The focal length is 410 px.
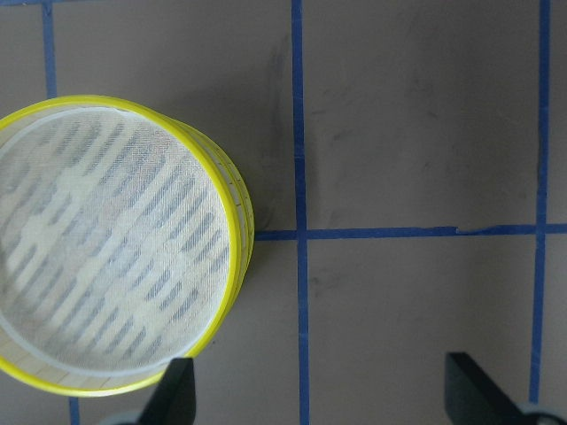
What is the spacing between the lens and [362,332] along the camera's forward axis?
16.50 inches

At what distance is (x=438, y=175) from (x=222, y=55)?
240 millimetres

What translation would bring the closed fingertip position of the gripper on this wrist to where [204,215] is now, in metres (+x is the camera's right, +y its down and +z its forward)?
(-0.077, -0.055, 0.162)

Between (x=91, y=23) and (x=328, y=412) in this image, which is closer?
(x=91, y=23)

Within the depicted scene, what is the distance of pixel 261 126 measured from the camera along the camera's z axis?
0.40 m

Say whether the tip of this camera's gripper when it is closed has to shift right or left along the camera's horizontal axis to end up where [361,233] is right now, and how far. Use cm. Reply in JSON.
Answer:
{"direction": "right", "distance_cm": 6.2}

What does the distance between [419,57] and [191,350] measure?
33.0cm

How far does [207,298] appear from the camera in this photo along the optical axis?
1.069 ft

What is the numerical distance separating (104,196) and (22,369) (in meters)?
0.14

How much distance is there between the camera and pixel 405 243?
410mm

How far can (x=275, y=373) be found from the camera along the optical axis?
0.42 meters

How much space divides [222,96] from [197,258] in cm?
16.7

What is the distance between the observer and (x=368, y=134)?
15.72 inches

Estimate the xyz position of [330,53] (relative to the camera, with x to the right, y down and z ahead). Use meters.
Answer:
(0.039, -0.150, 0.392)

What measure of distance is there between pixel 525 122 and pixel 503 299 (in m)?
0.18

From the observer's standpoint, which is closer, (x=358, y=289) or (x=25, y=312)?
(x=25, y=312)

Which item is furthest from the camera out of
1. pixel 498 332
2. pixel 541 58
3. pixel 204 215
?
pixel 498 332

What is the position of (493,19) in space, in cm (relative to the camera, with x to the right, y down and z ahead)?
(19.5, -18.1, 38.7)

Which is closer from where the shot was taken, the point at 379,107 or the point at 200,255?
the point at 200,255

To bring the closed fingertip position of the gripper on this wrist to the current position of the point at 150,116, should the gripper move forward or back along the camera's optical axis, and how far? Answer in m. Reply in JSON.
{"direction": "forward", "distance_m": 0.119}

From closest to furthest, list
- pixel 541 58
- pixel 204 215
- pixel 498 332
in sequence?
1. pixel 204 215
2. pixel 541 58
3. pixel 498 332

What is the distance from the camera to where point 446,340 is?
41.9 cm

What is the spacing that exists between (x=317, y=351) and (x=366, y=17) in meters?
0.33

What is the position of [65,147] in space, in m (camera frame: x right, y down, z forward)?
(-0.174, -0.049, 0.317)

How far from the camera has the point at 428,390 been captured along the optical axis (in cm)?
42.4

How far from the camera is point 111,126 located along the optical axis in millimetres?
316

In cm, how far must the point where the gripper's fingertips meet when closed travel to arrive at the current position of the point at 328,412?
31.0
